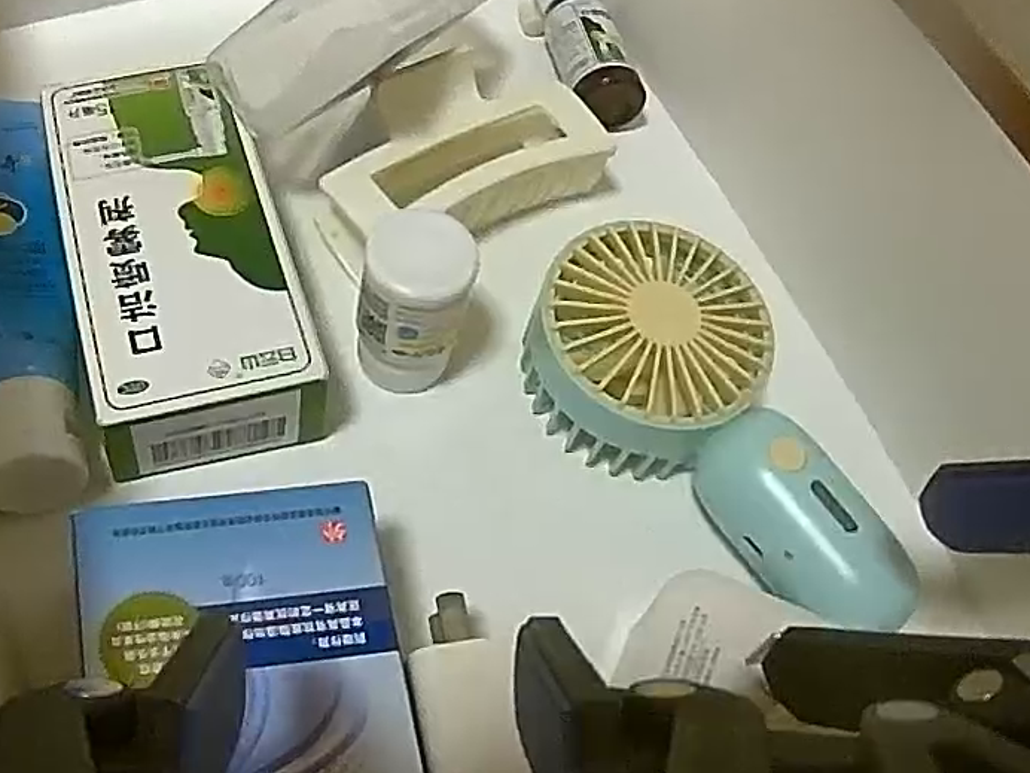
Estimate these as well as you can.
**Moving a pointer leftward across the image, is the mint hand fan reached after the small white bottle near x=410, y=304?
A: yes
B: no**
B

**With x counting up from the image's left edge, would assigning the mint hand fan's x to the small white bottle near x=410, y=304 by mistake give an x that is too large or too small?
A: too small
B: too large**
B

